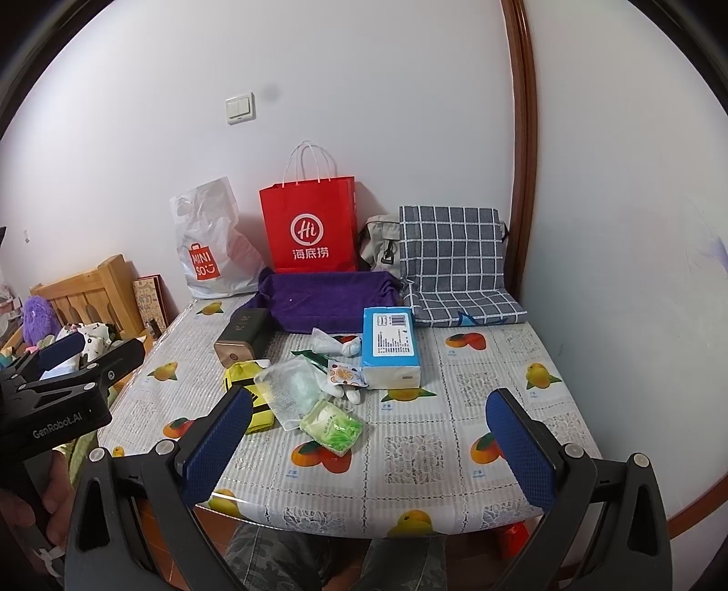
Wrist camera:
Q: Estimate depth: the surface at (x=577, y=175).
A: It's roughly 455 millimeters from the lens.
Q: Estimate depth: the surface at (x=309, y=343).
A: It's roughly 547 millimeters from the lens.
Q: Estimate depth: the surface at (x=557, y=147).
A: It's roughly 498 millimeters from the lens.
